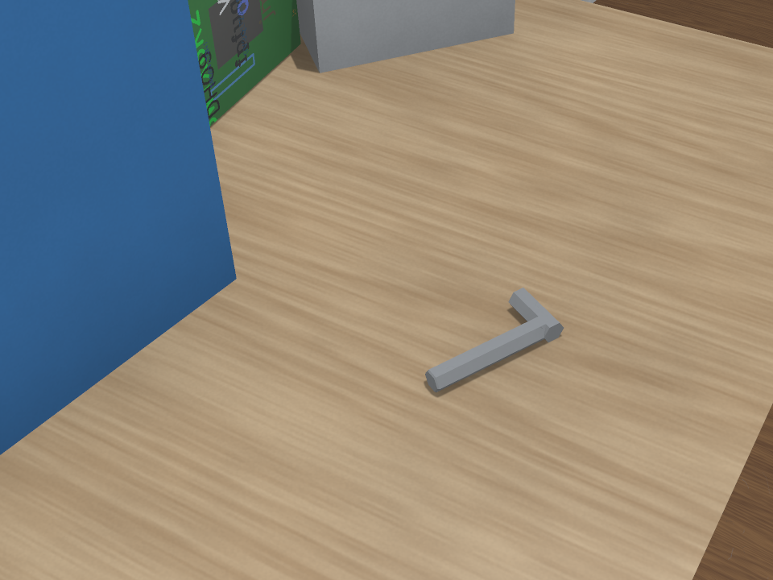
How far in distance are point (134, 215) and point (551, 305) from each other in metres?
0.106

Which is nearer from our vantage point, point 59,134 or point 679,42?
point 59,134

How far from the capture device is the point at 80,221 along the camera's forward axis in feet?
0.827

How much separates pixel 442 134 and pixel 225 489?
0.457 feet

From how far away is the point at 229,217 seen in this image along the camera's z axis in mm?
323

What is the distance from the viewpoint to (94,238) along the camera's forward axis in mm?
257

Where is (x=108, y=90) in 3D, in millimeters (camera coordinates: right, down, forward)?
(-58, -42, 241)

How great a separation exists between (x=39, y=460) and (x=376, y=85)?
166 mm

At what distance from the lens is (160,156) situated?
0.860 ft

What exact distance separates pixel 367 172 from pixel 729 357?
117 millimetres

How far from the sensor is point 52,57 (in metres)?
0.227

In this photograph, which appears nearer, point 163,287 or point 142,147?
point 142,147

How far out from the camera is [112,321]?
0.899 feet

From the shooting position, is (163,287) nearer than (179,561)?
No

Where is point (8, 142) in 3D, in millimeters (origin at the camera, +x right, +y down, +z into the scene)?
(-75, -29, 227)

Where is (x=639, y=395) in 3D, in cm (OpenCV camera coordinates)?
(5.9, 2.5, 27.0)

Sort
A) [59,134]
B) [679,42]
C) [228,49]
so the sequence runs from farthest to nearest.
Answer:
[679,42] > [228,49] > [59,134]

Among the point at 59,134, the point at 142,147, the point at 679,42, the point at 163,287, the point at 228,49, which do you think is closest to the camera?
the point at 59,134

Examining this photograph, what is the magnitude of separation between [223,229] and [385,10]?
0.368ft

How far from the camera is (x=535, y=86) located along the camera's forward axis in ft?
1.193

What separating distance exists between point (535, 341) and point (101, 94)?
0.117m

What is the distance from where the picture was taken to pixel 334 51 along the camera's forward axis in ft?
1.213

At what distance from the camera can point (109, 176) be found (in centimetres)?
25.2
